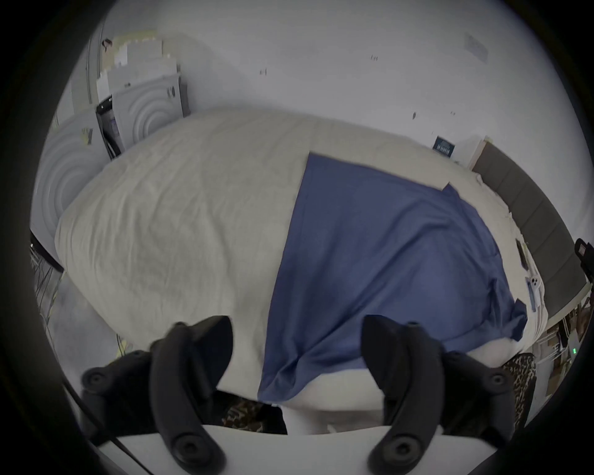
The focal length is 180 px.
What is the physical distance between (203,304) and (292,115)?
975 mm

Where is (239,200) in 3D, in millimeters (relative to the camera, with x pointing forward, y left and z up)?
(314, 110, 71)

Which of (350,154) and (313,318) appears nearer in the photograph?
(313,318)

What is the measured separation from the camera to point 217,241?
0.829 feet

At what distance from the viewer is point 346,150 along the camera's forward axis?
50.7 cm

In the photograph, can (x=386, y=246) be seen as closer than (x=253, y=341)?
No

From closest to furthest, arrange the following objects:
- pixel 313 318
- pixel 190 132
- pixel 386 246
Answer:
pixel 313 318 < pixel 386 246 < pixel 190 132

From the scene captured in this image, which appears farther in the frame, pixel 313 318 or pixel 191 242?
pixel 191 242

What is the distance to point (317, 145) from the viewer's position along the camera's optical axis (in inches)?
19.84

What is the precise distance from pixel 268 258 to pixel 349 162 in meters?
0.368

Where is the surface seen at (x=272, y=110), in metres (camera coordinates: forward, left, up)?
(0.864, 0.150, 0.767)

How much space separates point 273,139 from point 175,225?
406 mm

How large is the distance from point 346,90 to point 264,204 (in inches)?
39.97

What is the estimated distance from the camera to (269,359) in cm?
16.3

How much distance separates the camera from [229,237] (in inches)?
10.24

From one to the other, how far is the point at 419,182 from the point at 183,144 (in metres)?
0.802

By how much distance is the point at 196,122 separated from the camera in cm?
64.9

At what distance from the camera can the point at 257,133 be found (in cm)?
54.3

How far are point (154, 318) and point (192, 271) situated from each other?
89mm

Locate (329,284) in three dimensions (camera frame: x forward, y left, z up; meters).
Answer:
(0.228, -0.043, -0.063)

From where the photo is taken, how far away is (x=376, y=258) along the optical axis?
0.263 meters

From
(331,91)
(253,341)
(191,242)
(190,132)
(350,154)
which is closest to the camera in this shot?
(253,341)

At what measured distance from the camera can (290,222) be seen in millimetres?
291
